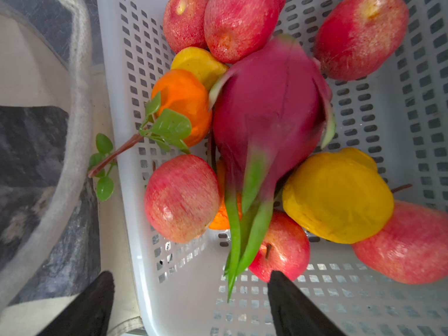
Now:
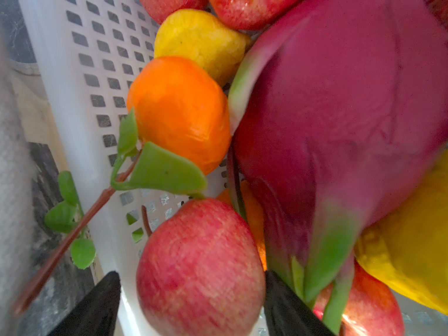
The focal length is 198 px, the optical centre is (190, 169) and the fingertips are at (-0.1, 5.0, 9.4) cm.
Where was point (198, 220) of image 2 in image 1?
[182, 159]
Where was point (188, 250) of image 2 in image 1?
[174, 170]
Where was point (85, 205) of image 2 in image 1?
[118, 146]
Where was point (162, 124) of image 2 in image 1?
[172, 102]
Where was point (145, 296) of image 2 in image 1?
[150, 193]
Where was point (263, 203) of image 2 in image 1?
[225, 160]
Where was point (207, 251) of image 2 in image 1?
[184, 172]
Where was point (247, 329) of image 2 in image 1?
[202, 219]
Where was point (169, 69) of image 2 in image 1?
[178, 75]
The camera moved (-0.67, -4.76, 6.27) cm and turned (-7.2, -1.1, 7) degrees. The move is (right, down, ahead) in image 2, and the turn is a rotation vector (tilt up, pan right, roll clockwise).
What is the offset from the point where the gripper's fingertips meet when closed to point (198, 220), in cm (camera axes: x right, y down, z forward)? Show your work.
Same point in image 1: (182, 159)
Lens distortion: small
Without the rotation = (182, 159) rotated by (7.2, 1.1, -7) degrees = (183, 135)
Parallax in y = 135 - 220 = -85 px
Pixels from centre = 135 - 169 = -34 px
Depth = (focal length · move down - pixels from centre · move ahead) / parallax = (198 · (-4.76) - (-34) · 6.27) / (-85) = (-942.48 - (-213.18)) / (-85) = -729.3 / (-85) = 8.6 cm
Right of the camera = (x - centre x) · depth / focal length = (198 - 190) · 8.6 / 198 = 0.3 cm
Down from the camera = (y - centre y) · depth / focal length = (220 - 169) · 8.6 / 198 = 2.2 cm
From the fingertips = (right, down, depth) - fingertips = (0.3, 2.2, 8.6) - (-0.1, 5.0, 9.4) = (0.4, -2.8, -0.8) cm
Would closing now pinch that exact spot? no
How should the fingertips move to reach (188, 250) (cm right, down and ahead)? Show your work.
Same point in image 1: (174, 170)
Lens distortion: small
Without the rotation = (174, 170) rotated by (7.2, 1.1, -7) degrees = (176, 147)
Parallax in y = 147 - 250 = -103 px
Pixels from centre = 147 - 169 = -22 px
Depth = (focal length · move down - pixels from centre · move ahead) / parallax = (198 · (-4.76) - (-22) · 6.27) / (-103) = (-942.48 - (-137.94)) / (-103) = -804.54 / (-103) = 7.8 cm
Right of the camera ≈ -0.1 cm
Down from the camera ≈ 3.0 cm
From the fingertips = (right, down, depth) - fingertips = (-0.1, 3.0, 7.8) - (-0.1, 5.0, 9.4) = (0.0, -2.0, -1.6) cm
Would closing now pinch that exact spot? no
